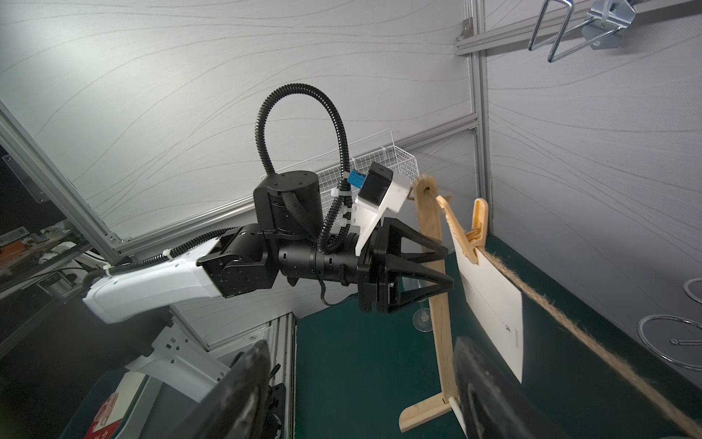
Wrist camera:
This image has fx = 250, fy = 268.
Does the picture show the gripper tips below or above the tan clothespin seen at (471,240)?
below
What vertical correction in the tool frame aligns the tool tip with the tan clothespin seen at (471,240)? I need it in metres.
0.034 down
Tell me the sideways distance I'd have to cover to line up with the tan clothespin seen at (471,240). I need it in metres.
0.102 right
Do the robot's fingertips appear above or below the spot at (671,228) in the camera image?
below
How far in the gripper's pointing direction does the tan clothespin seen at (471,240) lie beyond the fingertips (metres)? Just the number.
0.133
